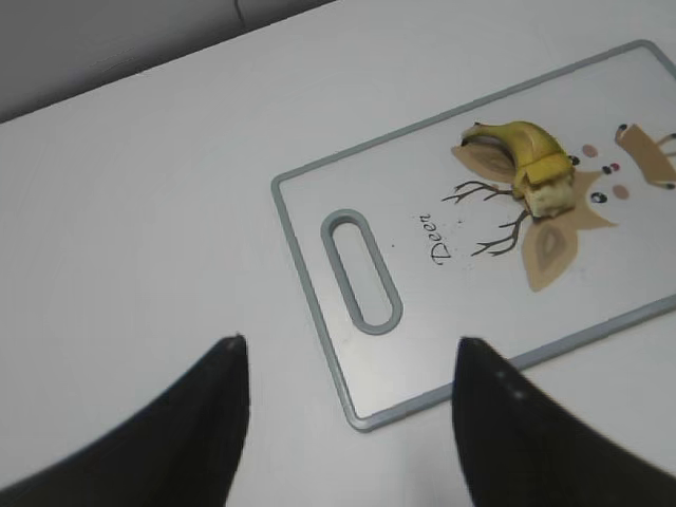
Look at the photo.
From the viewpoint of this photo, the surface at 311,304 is 40.6 centimetres away.
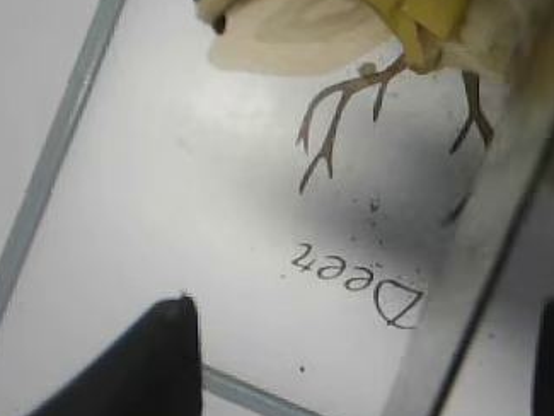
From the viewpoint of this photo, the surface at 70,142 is 28.2 centimetres away.
